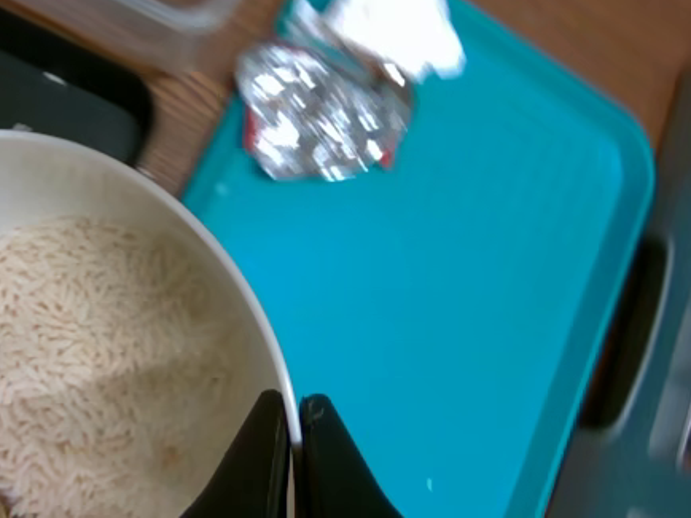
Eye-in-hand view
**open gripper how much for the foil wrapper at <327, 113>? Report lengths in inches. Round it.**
approximately 4 inches

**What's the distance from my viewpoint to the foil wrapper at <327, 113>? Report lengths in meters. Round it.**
approximately 0.31 meters

